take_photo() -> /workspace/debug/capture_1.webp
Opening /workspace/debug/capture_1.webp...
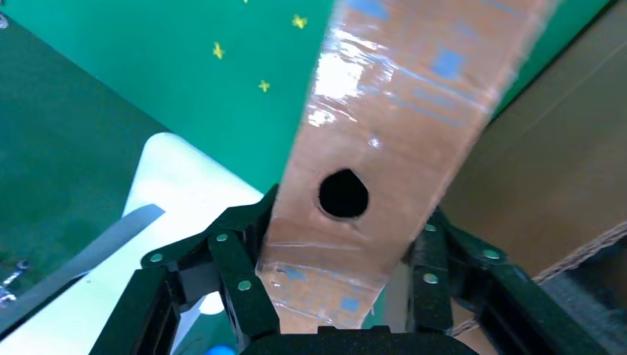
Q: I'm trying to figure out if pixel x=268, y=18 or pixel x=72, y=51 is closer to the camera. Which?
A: pixel x=268, y=18
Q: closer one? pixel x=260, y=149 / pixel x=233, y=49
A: pixel x=233, y=49
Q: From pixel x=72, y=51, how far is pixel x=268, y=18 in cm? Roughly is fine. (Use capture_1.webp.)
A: 27
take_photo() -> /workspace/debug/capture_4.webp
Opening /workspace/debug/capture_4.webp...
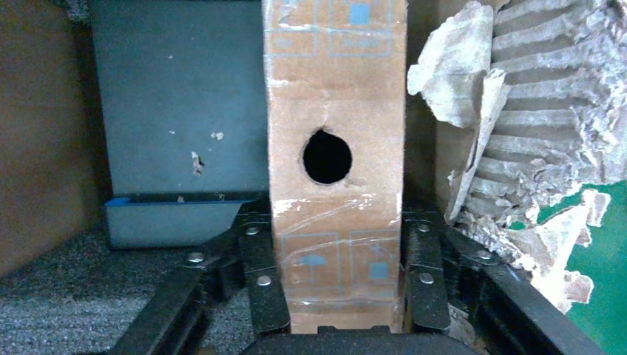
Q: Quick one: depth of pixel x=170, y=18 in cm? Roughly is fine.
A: 28
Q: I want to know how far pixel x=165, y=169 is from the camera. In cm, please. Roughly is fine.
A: 31
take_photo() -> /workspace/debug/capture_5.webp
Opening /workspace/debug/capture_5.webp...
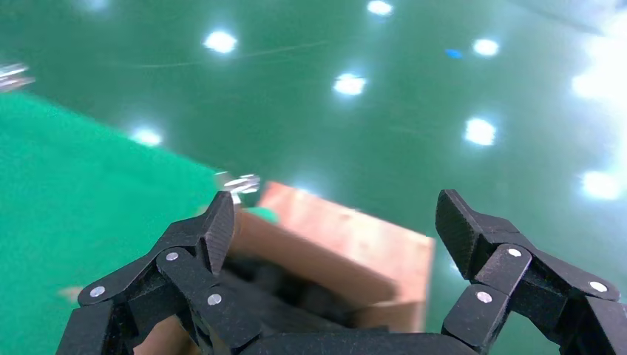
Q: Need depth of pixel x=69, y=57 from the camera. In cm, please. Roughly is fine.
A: 61
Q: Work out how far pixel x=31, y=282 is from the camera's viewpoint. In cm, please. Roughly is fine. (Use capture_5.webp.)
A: 48
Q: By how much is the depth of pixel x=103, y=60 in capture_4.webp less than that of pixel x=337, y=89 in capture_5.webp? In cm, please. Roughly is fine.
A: 37
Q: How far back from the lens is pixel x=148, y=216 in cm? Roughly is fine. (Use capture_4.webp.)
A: 29
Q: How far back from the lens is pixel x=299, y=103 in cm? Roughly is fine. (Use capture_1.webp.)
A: 35
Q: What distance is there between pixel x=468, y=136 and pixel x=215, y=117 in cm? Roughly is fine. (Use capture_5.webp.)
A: 49
